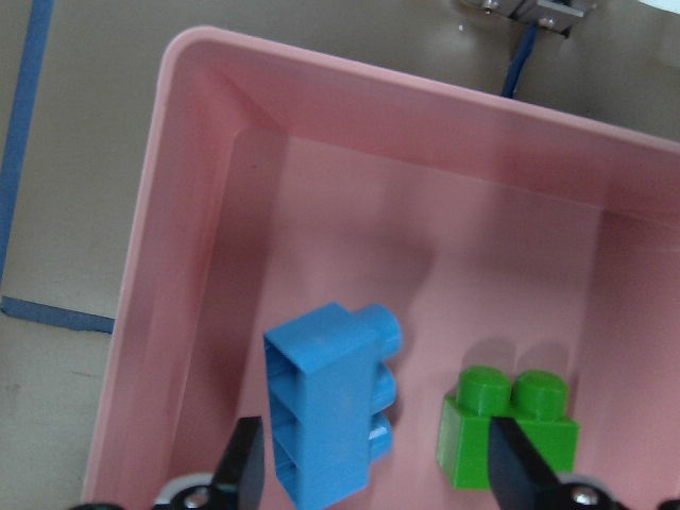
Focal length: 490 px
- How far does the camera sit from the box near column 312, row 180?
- Approx. 264 mm
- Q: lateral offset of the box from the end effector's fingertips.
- 29 mm left
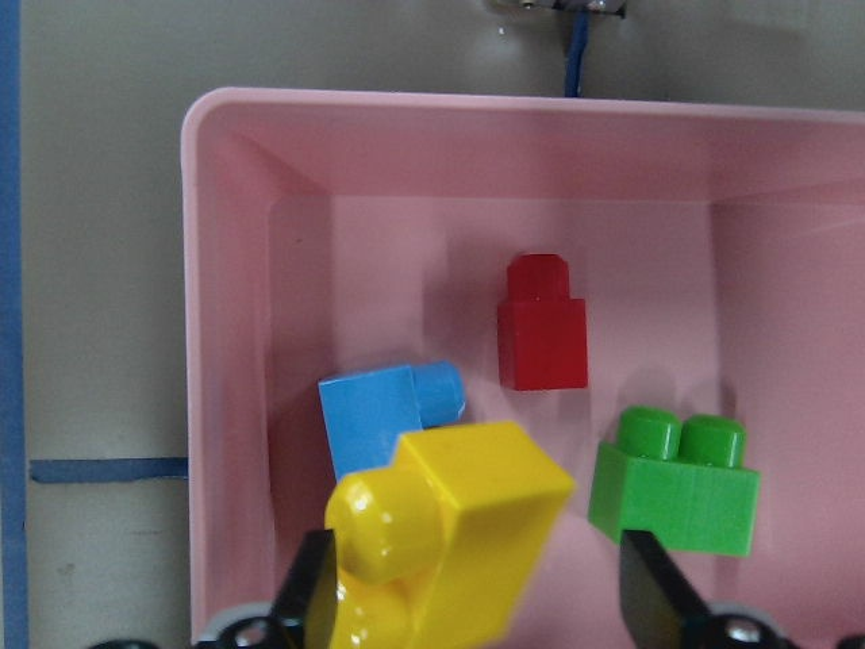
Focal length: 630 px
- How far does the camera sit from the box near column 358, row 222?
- Approx. 281 mm
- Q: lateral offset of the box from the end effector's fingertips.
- 48 mm left
